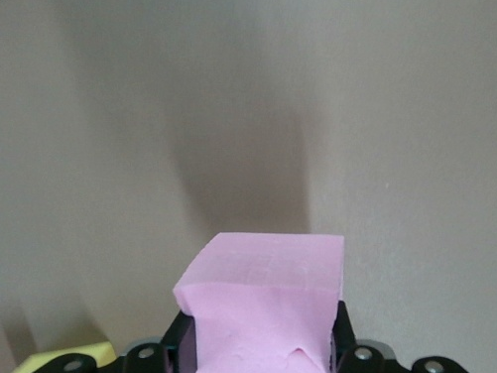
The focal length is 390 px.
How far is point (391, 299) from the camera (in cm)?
25.9
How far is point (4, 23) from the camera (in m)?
0.23
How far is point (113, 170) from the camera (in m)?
0.24
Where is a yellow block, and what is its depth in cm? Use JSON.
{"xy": [103, 353], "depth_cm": 26.0}
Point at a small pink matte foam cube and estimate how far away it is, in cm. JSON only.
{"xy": [260, 294], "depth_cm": 13.1}
